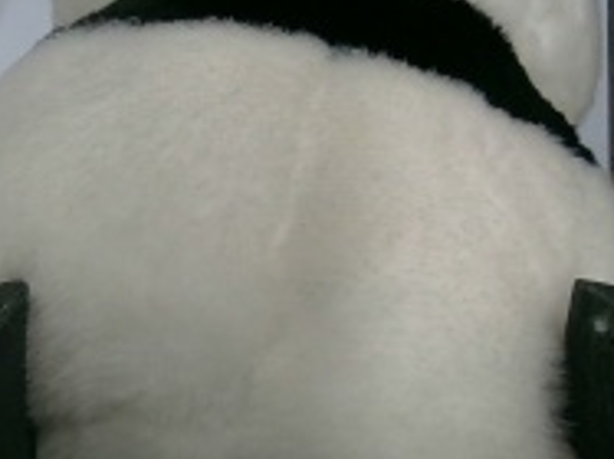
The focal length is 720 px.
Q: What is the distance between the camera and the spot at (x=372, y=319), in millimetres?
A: 88 mm
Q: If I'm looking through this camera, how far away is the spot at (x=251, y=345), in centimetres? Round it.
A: 9 cm
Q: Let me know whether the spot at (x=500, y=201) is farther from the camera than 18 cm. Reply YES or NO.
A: NO
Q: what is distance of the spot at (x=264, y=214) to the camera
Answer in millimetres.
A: 91 mm
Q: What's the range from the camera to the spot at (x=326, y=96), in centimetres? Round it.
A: 10 cm
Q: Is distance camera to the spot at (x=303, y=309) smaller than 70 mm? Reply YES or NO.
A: NO
